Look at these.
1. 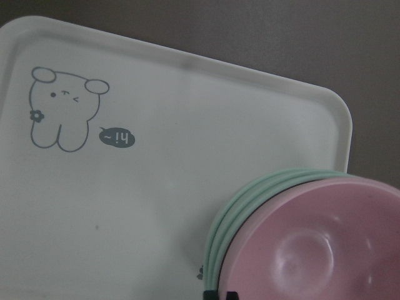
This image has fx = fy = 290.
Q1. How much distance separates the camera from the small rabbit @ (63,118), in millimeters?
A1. around 230 millimetres

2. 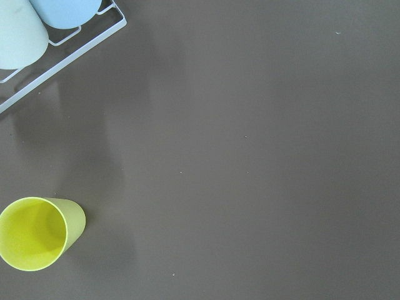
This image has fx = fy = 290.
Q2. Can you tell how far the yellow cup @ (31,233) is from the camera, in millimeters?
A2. around 345 millimetres

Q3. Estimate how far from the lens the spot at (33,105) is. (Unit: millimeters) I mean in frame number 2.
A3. around 389 millimetres

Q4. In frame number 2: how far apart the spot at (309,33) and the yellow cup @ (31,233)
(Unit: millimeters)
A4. around 446 millimetres

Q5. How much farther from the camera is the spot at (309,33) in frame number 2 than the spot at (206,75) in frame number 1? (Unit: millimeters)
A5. 154 millimetres

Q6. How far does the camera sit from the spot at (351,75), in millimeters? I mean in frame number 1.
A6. around 284 millimetres

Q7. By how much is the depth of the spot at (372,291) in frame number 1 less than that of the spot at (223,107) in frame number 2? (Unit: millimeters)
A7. 193 millimetres

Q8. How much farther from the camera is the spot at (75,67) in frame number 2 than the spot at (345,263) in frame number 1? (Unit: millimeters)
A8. 181 millimetres

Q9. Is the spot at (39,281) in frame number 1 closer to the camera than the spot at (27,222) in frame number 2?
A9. yes

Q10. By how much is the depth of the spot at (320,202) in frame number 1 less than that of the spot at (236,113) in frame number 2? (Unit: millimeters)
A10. 204 millimetres

